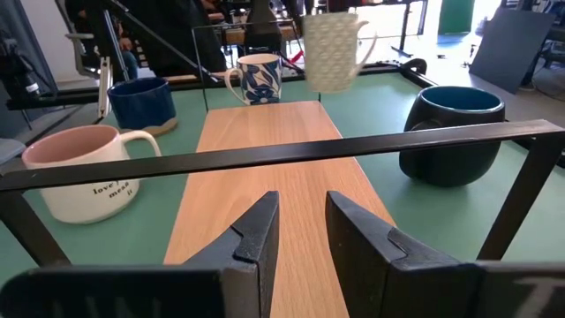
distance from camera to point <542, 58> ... 336cm
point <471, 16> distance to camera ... 432cm
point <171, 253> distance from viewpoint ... 23cm
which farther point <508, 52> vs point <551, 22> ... point <508, 52>
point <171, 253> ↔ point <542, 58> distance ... 461cm
